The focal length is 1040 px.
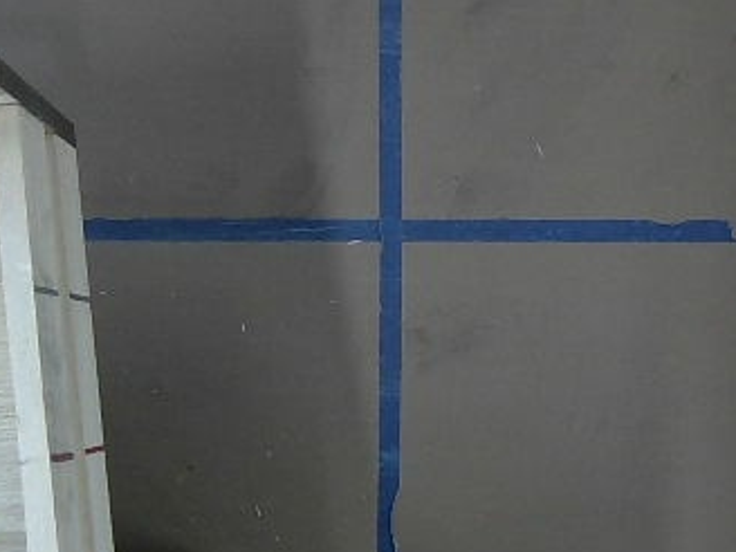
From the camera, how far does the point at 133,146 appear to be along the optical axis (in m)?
0.47

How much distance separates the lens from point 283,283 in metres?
0.47

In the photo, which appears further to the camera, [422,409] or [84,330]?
[422,409]

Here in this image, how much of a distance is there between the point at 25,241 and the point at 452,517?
0.804 ft

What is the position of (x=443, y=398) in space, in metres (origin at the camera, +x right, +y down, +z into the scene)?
(0.034, 0.056, 0.474)

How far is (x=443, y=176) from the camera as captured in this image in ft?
1.53

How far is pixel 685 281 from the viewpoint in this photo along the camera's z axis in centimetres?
47.0

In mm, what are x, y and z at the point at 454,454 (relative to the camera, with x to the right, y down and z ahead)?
(40, 82, 476)

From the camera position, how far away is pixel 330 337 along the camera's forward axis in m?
0.47

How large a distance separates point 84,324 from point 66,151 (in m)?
0.06

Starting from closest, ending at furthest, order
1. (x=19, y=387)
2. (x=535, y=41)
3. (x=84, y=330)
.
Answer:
(x=19, y=387) < (x=84, y=330) < (x=535, y=41)

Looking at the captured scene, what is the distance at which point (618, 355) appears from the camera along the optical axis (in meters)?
0.47

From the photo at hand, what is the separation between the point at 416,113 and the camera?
1.529 ft

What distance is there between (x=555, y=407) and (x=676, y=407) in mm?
56

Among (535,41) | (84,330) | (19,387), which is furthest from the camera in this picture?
(535,41)

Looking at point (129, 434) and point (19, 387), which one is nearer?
point (19, 387)

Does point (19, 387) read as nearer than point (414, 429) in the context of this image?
Yes

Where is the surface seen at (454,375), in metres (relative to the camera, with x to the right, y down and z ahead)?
(0.039, 0.046, 0.473)

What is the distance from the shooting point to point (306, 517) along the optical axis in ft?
1.57

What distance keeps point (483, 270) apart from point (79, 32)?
0.667 ft

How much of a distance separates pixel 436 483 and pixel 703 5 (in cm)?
24.3

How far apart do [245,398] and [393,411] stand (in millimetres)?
68

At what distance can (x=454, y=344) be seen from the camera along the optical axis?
472 mm
